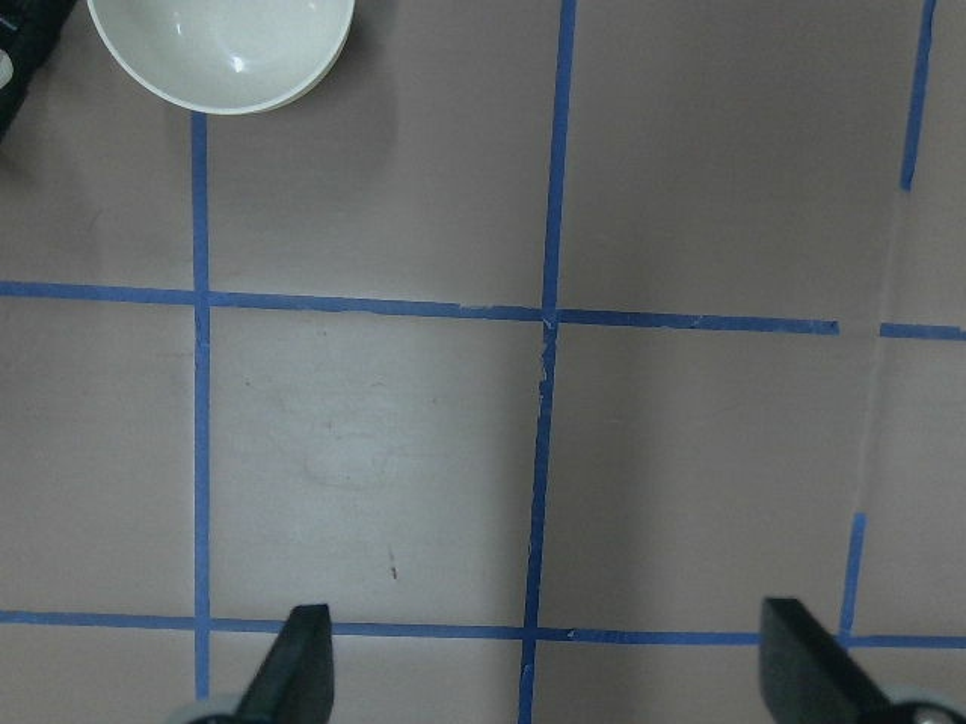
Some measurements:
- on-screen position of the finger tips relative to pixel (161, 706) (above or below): above
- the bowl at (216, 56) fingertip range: 0.432 meters
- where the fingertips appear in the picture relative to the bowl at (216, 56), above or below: below
